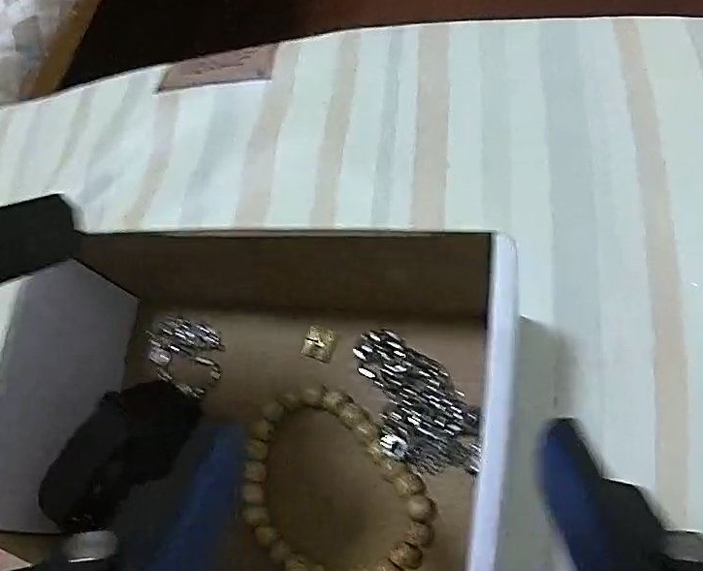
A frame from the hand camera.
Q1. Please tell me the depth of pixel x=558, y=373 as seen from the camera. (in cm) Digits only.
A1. 20.6

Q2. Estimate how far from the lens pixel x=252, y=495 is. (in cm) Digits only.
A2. 21.6

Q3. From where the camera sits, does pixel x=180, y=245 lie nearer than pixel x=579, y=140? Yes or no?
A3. Yes.

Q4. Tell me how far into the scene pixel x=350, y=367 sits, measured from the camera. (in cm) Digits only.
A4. 22.9

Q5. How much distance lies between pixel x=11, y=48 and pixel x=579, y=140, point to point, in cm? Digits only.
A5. 48.2

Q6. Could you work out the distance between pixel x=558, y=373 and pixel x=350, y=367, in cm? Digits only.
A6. 7.8

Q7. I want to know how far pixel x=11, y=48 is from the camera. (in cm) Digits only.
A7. 44.7

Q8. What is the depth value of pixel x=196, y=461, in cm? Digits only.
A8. 9.6

